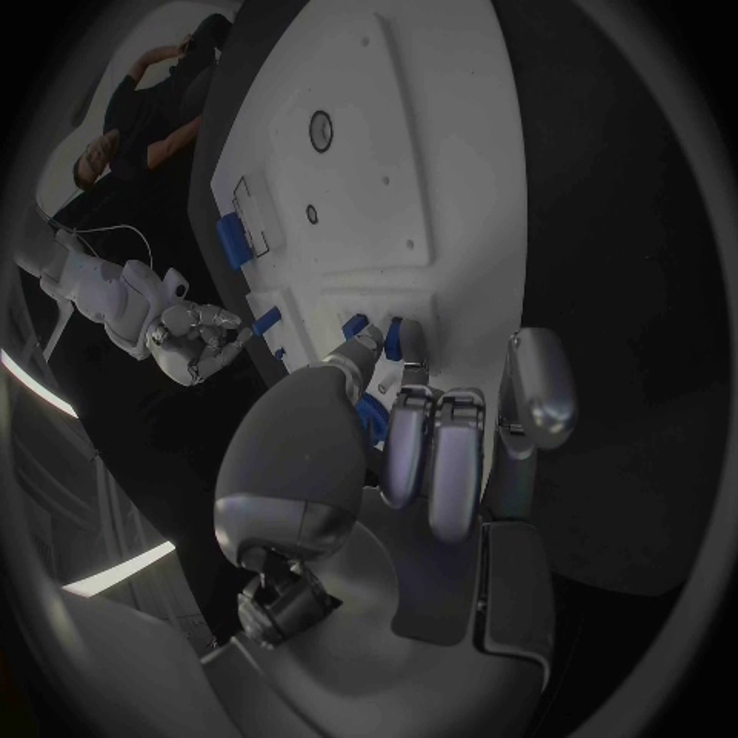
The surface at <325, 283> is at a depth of 0.18 m.
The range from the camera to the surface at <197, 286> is 0.49 m.
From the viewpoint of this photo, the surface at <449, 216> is 0.09 m away.
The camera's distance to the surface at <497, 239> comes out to 0.08 m.
